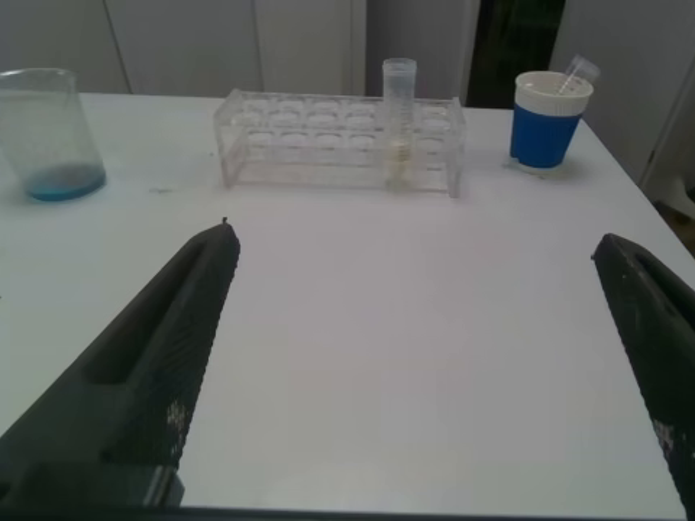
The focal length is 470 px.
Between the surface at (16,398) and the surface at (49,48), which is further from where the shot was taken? The surface at (49,48).
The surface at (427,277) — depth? 0.377 metres.
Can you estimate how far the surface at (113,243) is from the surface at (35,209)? 0.109 metres.
